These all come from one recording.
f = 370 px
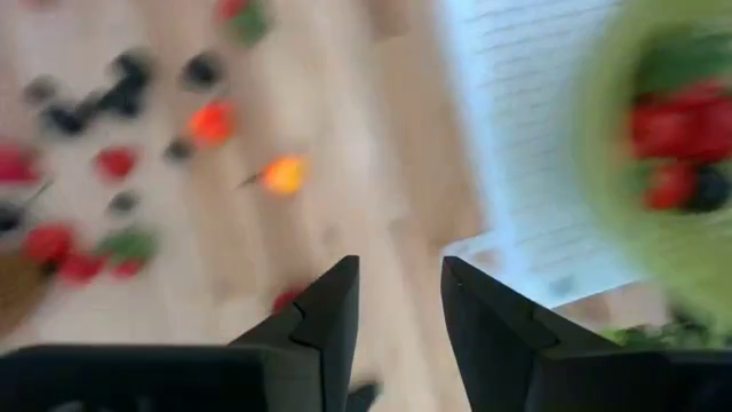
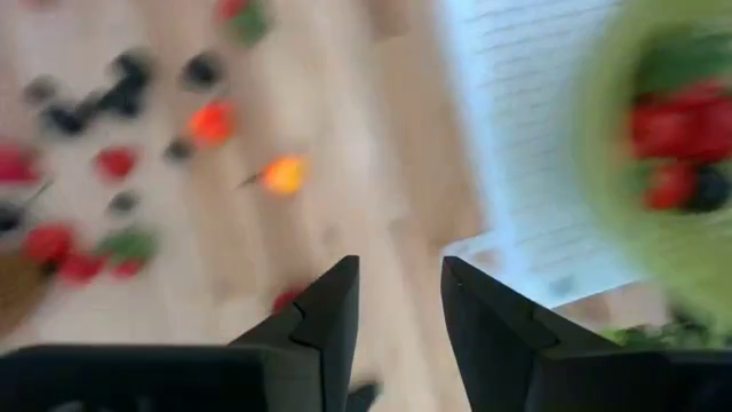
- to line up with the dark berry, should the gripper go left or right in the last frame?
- Left
